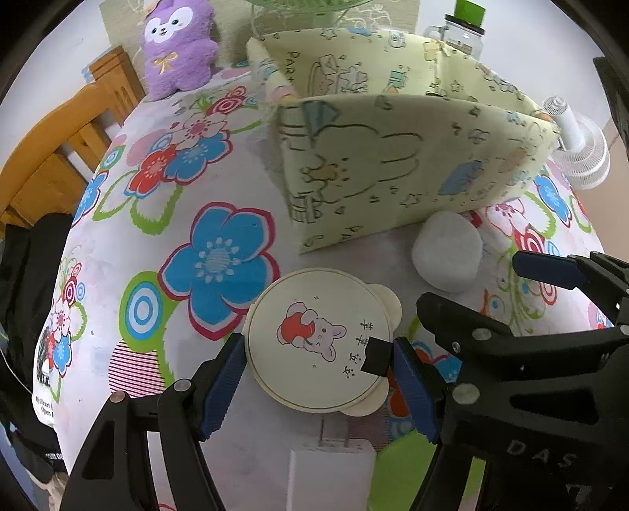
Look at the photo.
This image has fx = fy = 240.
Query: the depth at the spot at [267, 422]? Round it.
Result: 11 cm
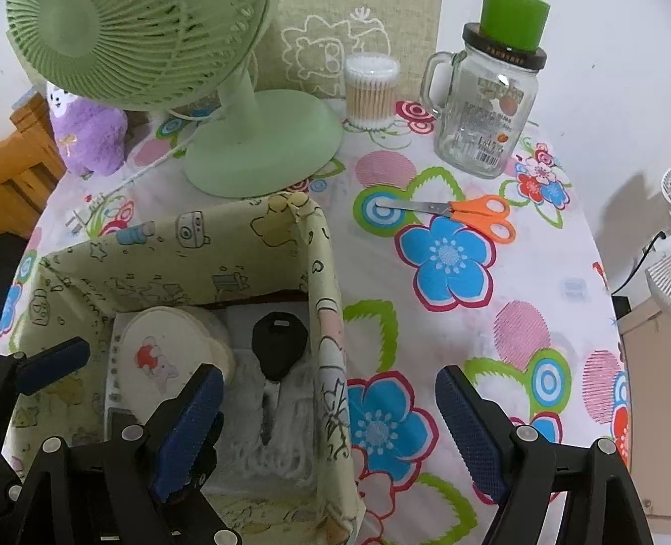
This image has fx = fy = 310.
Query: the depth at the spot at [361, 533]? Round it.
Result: 15 cm
